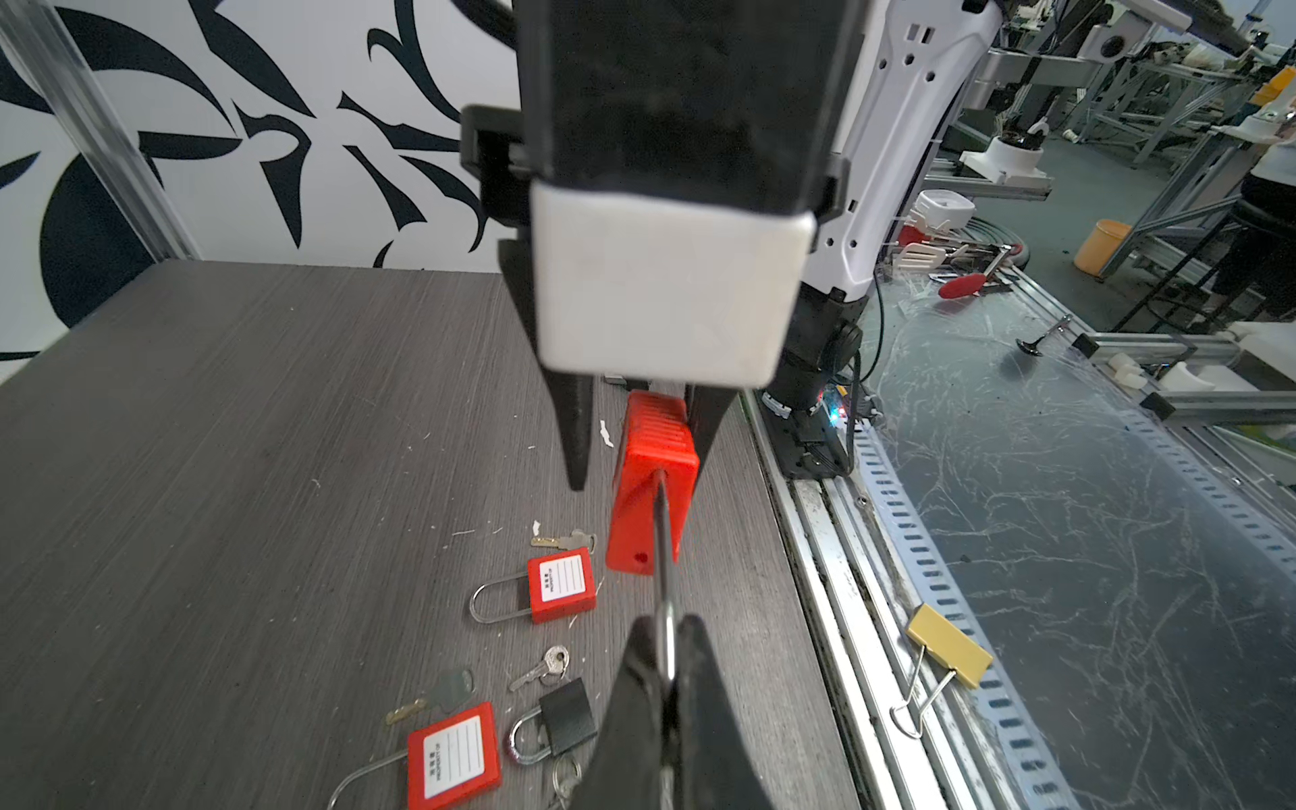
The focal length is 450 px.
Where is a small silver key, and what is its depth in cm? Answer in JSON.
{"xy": [555, 656], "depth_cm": 31.3}
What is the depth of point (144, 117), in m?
0.53
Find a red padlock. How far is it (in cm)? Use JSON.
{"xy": [655, 437], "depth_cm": 12.9}
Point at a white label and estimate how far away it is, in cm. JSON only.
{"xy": [452, 749], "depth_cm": 25.8}
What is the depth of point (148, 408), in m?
0.42
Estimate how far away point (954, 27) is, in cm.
28.6
